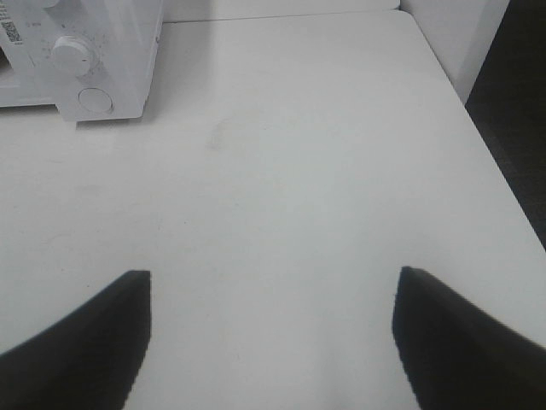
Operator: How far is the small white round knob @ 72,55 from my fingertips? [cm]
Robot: 39.6 centimeters
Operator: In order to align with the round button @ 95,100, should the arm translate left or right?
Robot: Left
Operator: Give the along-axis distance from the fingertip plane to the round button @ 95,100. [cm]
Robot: 39.2 centimeters
